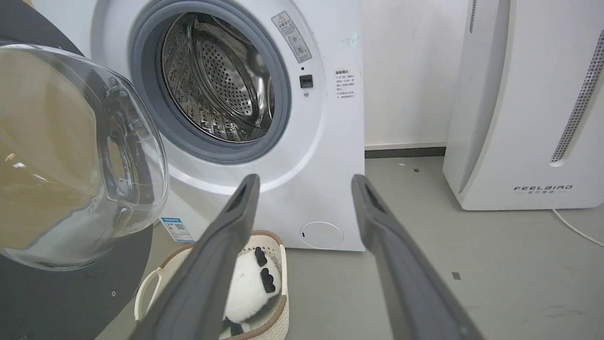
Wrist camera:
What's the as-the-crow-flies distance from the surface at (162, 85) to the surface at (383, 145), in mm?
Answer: 813 millimeters
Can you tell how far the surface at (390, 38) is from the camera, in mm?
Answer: 763 millimeters
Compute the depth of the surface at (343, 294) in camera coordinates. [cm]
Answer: 56.5 centimeters
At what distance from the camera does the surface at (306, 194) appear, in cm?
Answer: 54.1 centimeters
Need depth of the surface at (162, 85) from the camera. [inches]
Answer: 21.0 inches
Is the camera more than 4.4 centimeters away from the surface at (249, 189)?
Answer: yes
